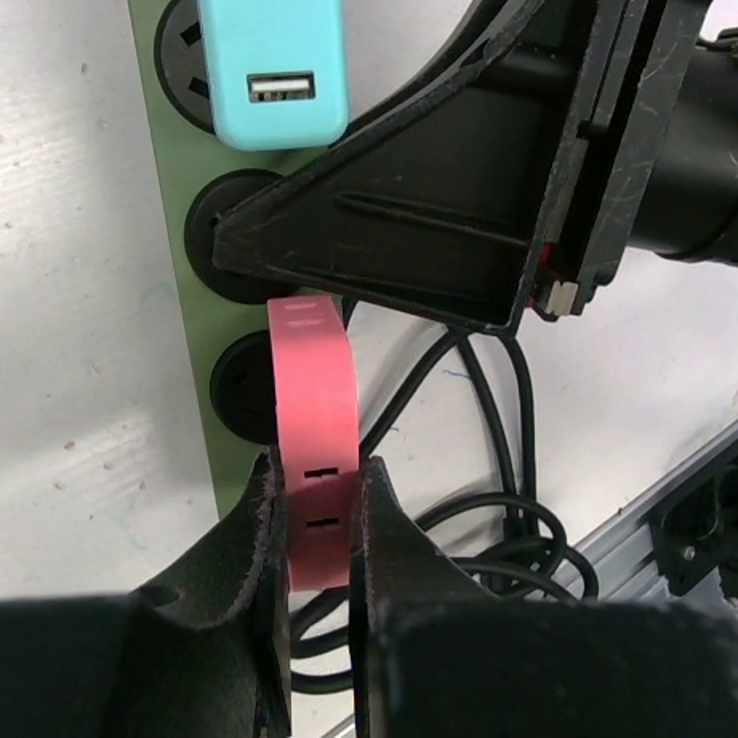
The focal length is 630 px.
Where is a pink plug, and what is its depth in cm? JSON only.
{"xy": [311, 377], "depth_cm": 12.8}
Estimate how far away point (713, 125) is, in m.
0.158
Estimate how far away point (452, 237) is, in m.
0.157
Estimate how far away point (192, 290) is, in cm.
20.3
